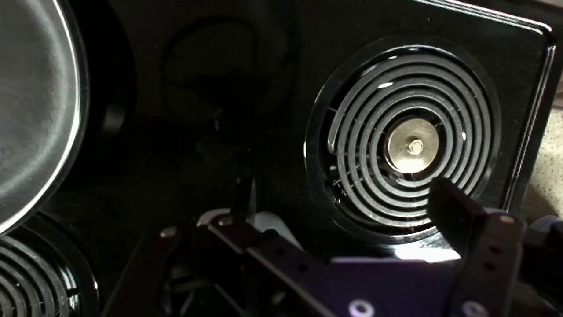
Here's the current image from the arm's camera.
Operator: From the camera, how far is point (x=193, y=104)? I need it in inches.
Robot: I'd estimate 12.2 in.
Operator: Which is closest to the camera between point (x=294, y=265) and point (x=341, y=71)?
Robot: I'd say point (x=294, y=265).
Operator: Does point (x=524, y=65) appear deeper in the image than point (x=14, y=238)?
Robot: Yep.
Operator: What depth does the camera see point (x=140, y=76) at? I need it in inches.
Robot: It's roughly 11.6 in from the lens.
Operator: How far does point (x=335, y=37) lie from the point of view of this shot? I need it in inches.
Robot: Its depth is about 12.6 in.
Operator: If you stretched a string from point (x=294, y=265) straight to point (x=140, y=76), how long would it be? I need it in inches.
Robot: About 10.7 in, straight-line.
